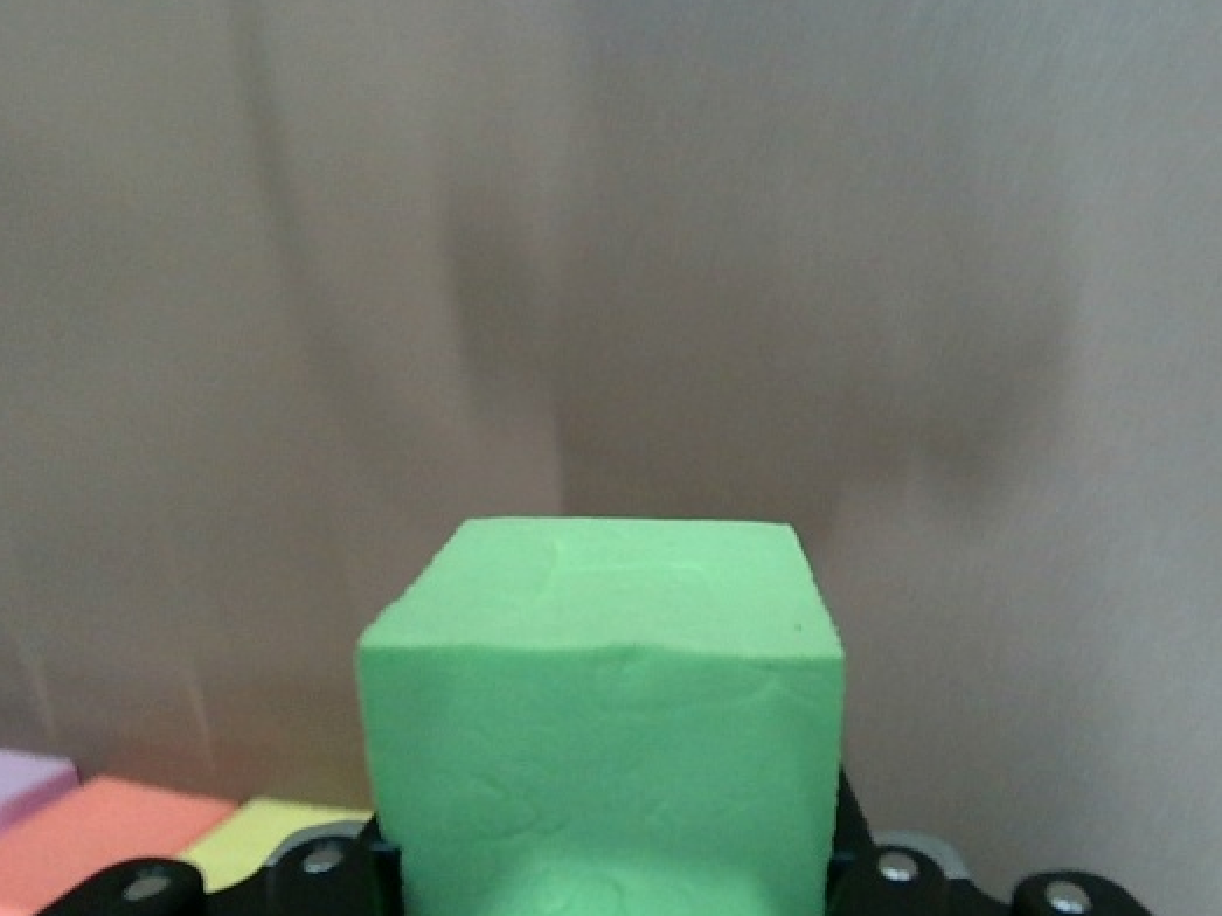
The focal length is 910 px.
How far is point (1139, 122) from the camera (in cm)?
18.5
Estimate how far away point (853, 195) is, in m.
0.204
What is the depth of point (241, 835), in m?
0.276
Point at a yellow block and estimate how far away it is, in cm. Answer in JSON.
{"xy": [232, 851], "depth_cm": 26.8}
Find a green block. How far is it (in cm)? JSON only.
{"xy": [601, 699], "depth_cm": 10.6}
